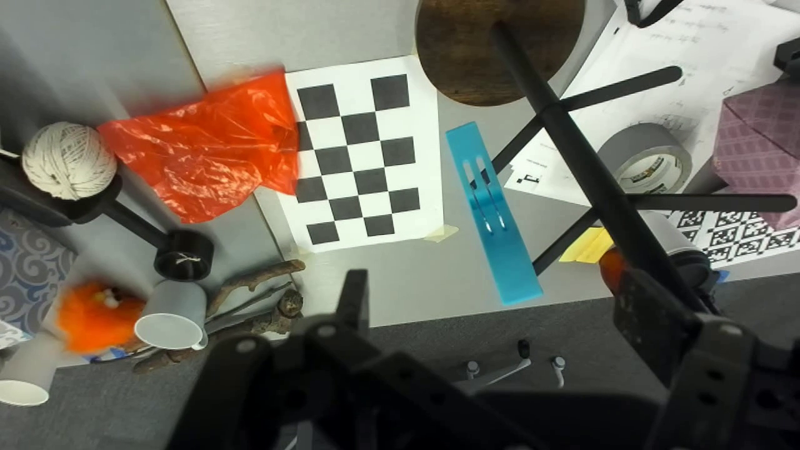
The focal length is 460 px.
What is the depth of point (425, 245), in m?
0.689
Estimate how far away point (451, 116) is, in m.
0.538
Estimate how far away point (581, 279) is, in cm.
78.6
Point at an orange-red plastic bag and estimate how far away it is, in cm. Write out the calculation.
Position in the image: (209, 149)
Edge pixels: (141, 176), (296, 129)
Apparent size = sqrt((296 - 141)**2 + (176 - 129)**2) = 162 px
True size ~ 18.3 cm
Depth = focal length * true size / apparent size = 460 * 18.3 / 162 = 52.0 cm
